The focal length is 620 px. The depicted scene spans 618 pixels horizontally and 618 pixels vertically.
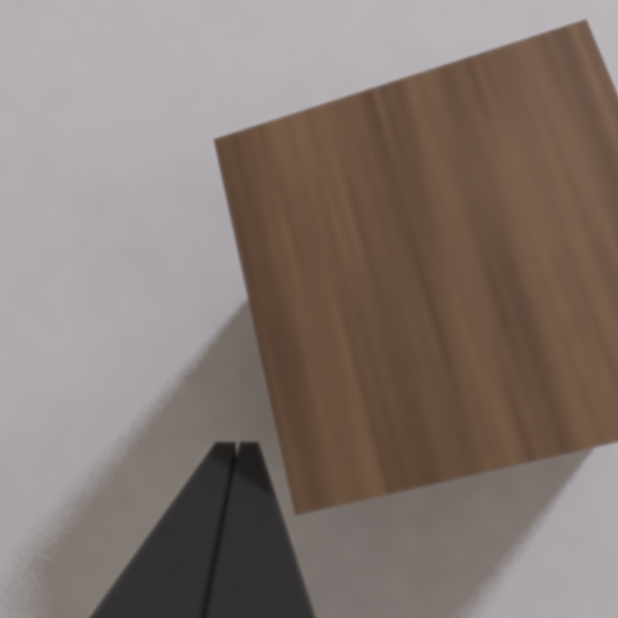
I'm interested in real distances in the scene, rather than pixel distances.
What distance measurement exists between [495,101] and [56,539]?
138mm

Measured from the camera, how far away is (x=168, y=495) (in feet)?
0.486

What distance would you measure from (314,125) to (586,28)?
4.2cm

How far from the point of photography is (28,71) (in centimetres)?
18.1

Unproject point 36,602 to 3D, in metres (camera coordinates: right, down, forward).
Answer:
(-0.065, 0.070, 0.149)

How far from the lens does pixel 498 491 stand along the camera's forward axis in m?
0.135

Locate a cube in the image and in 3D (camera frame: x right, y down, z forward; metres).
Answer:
(455, 272), at (0.020, -0.005, 0.087)

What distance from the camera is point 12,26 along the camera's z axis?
18.6 centimetres

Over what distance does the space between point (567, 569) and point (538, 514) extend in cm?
1.2

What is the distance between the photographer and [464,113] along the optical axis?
0.301 feet

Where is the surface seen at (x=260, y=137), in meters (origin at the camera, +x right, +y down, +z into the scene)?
(-0.008, -0.027, 0.097)

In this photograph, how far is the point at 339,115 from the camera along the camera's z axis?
0.095 meters

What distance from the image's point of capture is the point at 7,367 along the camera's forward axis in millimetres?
163

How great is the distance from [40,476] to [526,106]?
0.138 metres

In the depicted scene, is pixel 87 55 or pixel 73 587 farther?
pixel 87 55

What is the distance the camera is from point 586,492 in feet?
0.433
